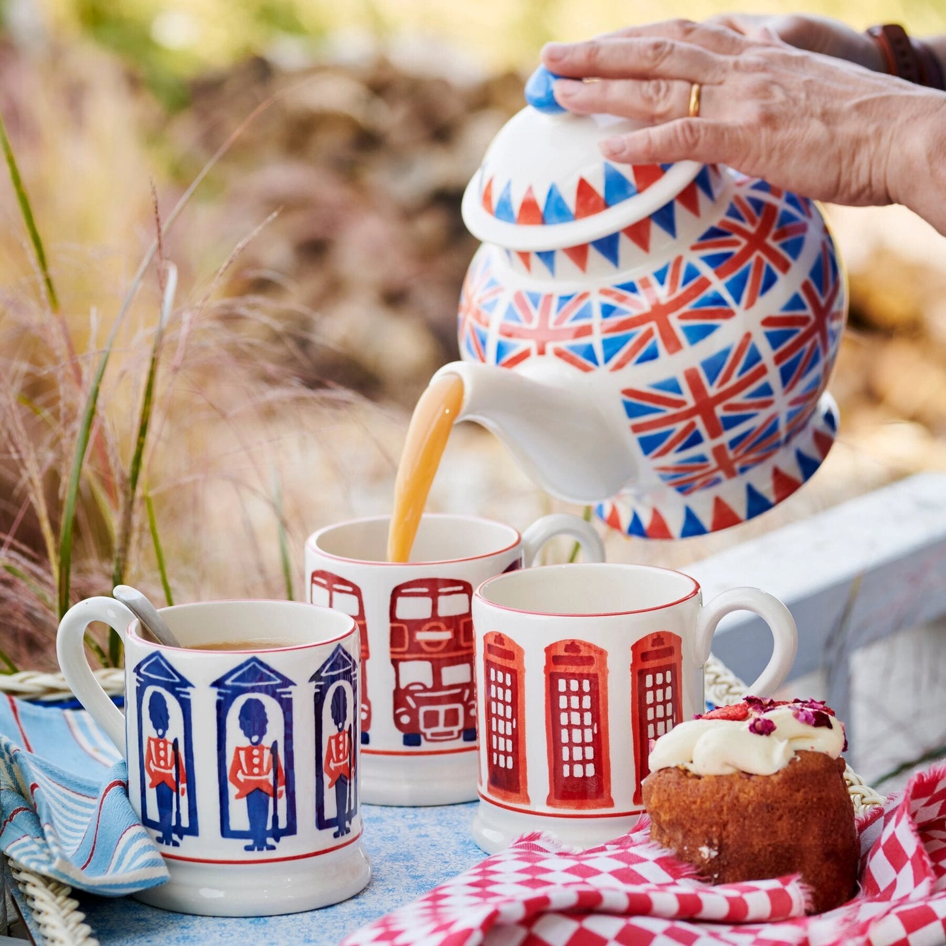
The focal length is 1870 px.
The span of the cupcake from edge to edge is 7.4cm.
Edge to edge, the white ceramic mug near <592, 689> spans 8.2cm.
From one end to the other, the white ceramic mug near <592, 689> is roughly 12.0cm.
